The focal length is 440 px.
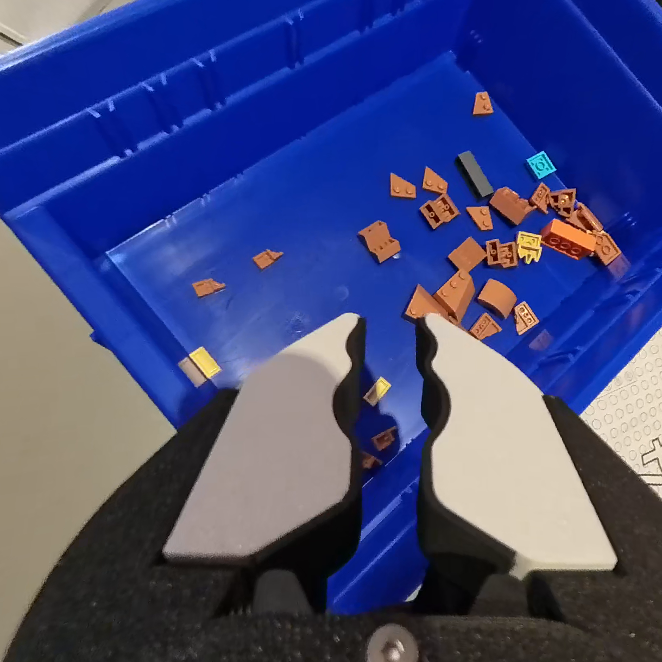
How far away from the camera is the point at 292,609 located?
57 millimetres

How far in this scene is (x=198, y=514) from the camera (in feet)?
0.235

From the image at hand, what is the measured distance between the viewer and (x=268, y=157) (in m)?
0.272

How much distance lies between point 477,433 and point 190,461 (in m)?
0.053

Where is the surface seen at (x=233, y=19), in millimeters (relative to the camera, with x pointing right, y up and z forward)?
(-38, 129, 196)

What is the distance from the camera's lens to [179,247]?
0.835ft

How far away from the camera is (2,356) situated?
0.238m

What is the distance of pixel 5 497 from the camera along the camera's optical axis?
0.223m

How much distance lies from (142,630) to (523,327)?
0.250 meters

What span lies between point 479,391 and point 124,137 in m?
0.192

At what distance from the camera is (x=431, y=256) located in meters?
0.265

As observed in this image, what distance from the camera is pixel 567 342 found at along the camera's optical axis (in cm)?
19.8

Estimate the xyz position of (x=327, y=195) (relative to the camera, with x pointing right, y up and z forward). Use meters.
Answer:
(0.001, 0.080, 0.269)

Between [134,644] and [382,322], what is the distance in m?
0.209

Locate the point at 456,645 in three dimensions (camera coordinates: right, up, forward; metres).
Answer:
(0.015, -0.037, 0.048)

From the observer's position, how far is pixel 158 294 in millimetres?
248

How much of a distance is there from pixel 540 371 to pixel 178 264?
196 mm
